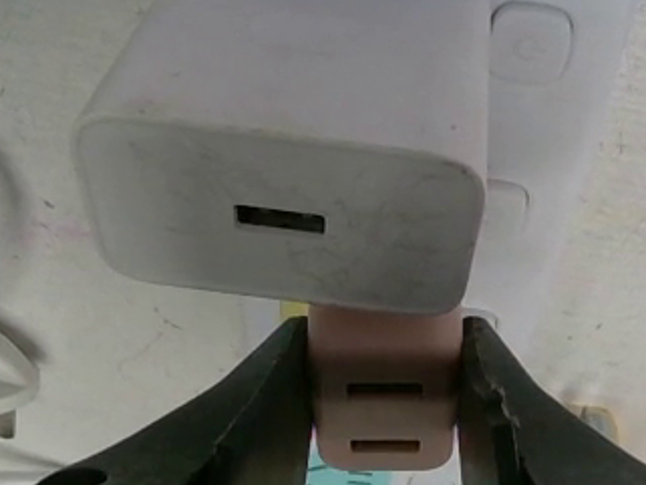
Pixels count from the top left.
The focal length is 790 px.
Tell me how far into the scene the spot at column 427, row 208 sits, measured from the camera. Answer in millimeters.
That's 100 millimeters.

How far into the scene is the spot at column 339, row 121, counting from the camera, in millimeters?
I'd estimate 98 millimeters.

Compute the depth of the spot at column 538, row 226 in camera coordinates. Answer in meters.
It's roughly 0.17 meters from the lens.

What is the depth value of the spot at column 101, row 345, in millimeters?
282 millimeters or so.

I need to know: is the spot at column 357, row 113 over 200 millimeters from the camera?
no

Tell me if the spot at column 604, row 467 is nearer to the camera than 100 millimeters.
yes

